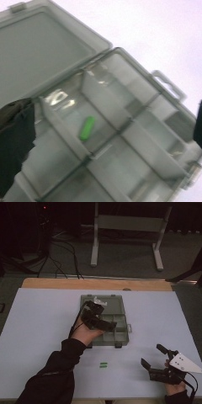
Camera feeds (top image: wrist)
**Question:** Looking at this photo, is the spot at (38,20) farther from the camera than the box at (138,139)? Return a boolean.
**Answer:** True

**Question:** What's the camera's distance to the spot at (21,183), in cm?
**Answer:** About 15.4 cm.

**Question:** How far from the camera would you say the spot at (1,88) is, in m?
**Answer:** About 0.185 m.

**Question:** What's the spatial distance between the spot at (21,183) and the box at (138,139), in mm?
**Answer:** About 110 mm.

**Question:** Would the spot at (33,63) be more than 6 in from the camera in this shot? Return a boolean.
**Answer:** True

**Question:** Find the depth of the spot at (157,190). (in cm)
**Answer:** About 17.5 cm.

